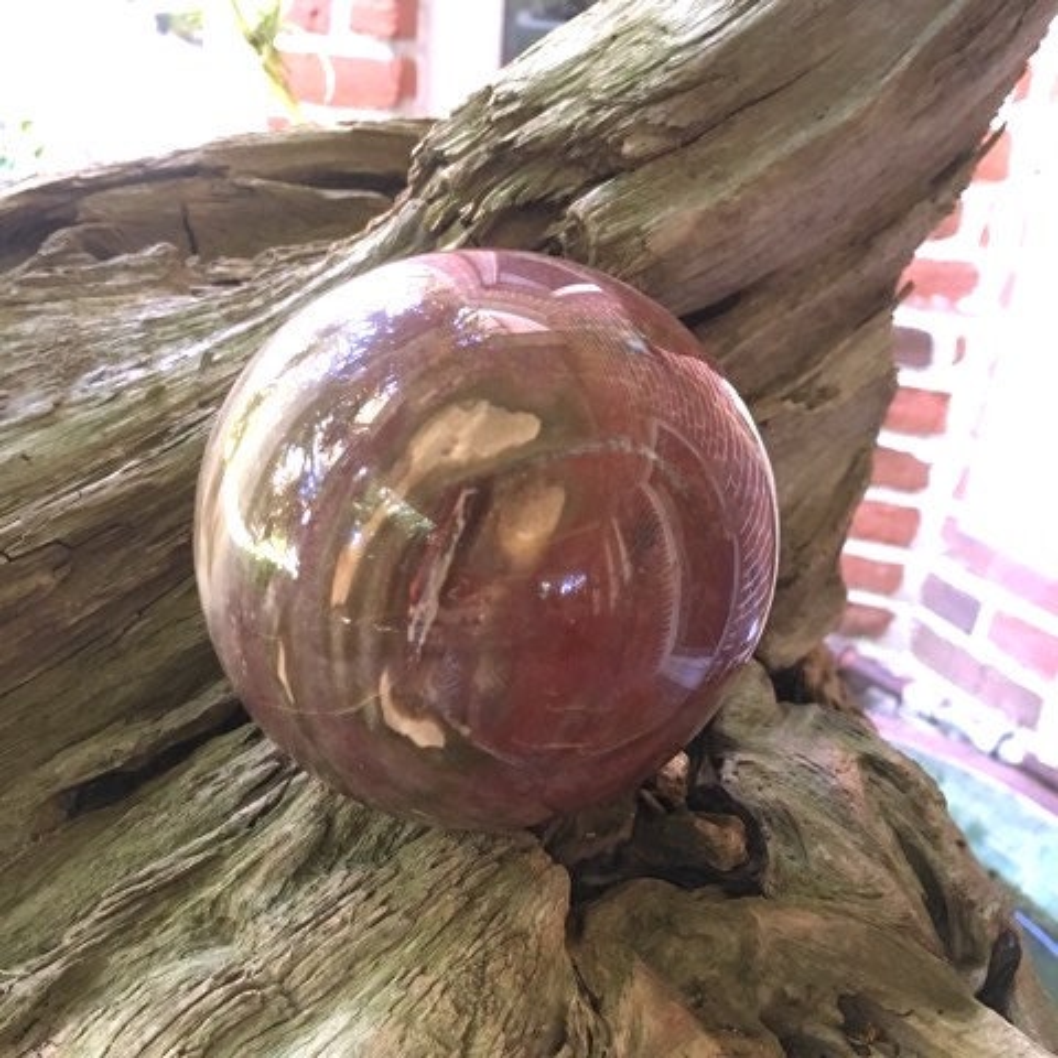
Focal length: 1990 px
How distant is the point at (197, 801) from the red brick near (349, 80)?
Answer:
about 116 centimeters
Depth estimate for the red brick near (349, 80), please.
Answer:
about 237 centimeters
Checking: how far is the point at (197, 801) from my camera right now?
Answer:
about 146 centimeters
